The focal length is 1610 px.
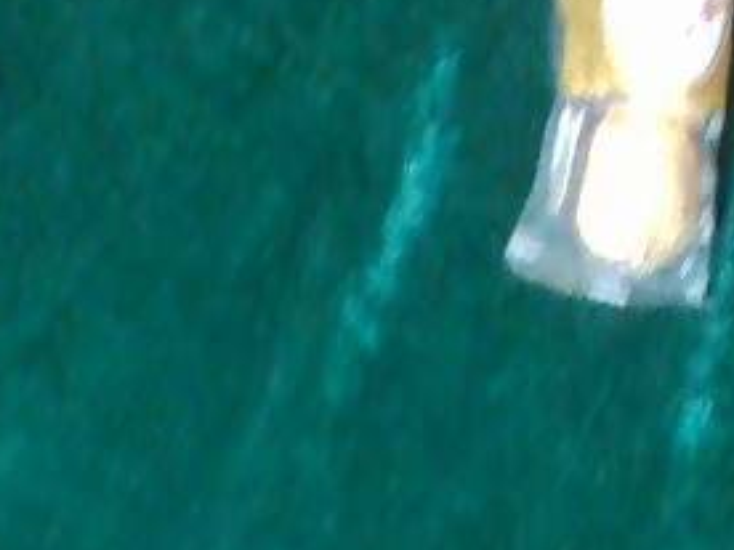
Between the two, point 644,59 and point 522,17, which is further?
point 522,17

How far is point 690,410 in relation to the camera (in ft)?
1.270

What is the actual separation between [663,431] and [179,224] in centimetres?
12.9

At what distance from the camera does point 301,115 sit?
0.397 m

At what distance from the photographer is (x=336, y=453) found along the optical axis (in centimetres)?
39.8

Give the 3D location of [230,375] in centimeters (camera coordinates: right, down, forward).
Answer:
(-3.4, 2.5, 40.1)

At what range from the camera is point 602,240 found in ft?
1.180

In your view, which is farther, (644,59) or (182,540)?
(182,540)

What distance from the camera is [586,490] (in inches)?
15.37

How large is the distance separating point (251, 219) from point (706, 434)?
12.3cm

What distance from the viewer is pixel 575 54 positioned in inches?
14.39

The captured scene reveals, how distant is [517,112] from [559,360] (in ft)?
0.197

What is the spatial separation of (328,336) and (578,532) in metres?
0.078

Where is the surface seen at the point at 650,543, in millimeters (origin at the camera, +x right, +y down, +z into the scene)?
(69, 65, 389)

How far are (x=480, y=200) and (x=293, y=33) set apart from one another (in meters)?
0.060

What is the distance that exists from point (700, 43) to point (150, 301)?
0.481 feet

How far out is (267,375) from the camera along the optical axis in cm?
40.0

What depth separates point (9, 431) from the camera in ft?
1.336

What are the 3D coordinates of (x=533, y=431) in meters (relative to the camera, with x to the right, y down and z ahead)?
(0.041, 0.038, 0.392)

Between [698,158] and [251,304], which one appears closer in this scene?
[698,158]

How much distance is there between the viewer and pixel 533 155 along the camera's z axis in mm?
389
